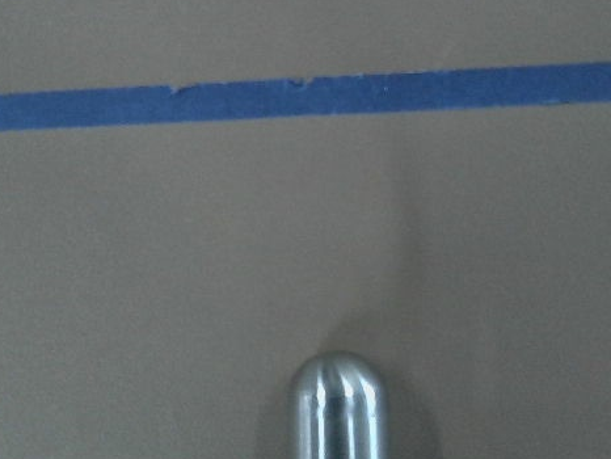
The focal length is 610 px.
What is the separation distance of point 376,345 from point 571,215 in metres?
0.06

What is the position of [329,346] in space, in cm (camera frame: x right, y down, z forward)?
(0.6, 3.1, 16.1)

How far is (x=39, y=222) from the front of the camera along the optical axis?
16.4cm

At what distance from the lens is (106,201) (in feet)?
0.53

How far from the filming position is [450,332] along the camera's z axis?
15.9 cm

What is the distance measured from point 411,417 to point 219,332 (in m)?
0.06

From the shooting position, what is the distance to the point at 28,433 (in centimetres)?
16.9

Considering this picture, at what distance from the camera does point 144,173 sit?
0.16 metres

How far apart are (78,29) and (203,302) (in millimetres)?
80

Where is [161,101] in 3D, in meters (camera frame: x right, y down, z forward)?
(-0.038, -0.034, 0.159)

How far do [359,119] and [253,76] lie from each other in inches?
1.17

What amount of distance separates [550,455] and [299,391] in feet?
0.22

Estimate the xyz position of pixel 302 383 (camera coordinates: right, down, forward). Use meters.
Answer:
(-0.001, 0.039, 0.156)

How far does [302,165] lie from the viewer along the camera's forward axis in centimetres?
15.8

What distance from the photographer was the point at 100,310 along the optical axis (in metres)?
0.17

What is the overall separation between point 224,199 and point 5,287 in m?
0.07

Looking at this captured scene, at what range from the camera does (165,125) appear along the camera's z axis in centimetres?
15.9

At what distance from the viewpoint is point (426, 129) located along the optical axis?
0.510ft
